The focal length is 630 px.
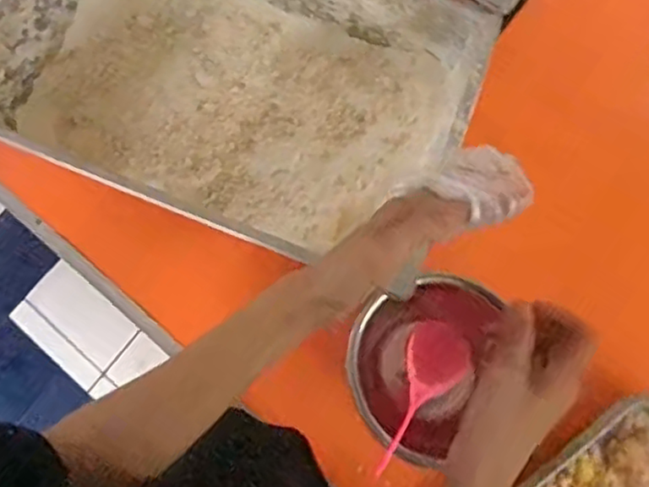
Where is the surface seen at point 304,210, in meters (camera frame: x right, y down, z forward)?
(-0.025, -0.044, 0.741)

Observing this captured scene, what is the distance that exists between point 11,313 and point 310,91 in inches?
44.86

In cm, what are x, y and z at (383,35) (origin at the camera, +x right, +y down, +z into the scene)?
(7.1, -25.7, 73.0)

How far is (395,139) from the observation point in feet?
2.455

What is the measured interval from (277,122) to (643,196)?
48.2 centimetres

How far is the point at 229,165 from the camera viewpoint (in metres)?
0.752

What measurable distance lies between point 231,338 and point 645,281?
0.595m

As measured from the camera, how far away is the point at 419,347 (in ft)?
2.293

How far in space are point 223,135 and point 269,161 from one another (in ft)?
0.218

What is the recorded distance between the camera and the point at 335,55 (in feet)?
2.495

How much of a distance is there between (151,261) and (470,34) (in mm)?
499

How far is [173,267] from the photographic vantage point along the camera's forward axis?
0.858m

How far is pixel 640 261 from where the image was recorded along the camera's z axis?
82.2cm

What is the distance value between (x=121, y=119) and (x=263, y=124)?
173 mm

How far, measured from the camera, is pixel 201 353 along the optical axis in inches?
17.41

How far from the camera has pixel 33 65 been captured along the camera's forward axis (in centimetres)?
71.7

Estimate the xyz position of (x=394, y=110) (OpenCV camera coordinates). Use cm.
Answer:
(8.4, -16.8, 75.2)

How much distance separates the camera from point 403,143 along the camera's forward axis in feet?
2.447
